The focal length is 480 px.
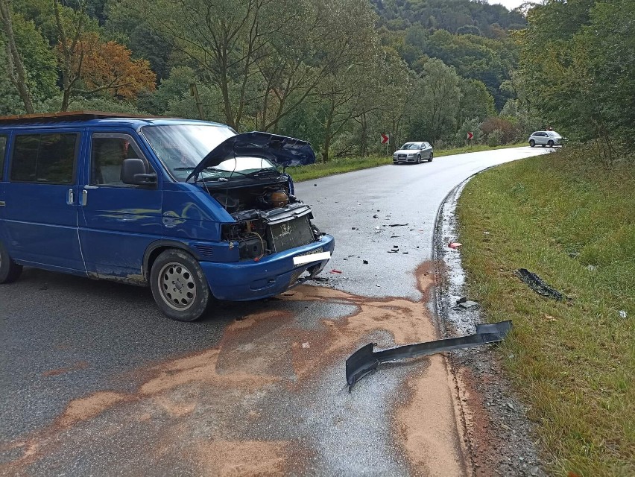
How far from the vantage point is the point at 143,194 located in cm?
489

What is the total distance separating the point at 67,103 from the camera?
599 inches

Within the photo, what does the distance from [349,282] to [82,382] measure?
3388mm

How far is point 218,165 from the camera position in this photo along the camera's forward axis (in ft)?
17.1

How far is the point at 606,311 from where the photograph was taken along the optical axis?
496cm

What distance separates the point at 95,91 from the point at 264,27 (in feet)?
28.1

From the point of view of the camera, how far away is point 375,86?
1240 inches

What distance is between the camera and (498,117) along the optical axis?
255 ft

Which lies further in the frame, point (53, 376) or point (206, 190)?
point (206, 190)

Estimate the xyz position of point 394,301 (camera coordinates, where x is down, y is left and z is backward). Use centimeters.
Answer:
(72, -88, -556)

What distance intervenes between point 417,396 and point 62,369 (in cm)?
285

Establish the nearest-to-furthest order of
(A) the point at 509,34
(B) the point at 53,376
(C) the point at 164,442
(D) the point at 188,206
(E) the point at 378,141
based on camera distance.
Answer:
(C) the point at 164,442 → (B) the point at 53,376 → (D) the point at 188,206 → (A) the point at 509,34 → (E) the point at 378,141

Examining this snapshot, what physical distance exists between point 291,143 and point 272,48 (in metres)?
18.7

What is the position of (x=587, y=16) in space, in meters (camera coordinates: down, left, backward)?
(-9.19, -11.20, -20.11)

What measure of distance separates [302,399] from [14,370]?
2.41m

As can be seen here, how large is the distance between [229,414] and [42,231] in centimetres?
377

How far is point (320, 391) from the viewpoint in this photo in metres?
3.60

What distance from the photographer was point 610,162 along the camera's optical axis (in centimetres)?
1532

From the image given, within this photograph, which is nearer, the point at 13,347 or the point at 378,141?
the point at 13,347

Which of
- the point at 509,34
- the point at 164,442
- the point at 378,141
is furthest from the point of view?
the point at 378,141

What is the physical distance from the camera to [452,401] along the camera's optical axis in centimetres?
345

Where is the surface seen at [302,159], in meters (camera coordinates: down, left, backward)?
(-1.00, 0.19, -6.16)

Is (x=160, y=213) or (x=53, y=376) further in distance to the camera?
(x=160, y=213)
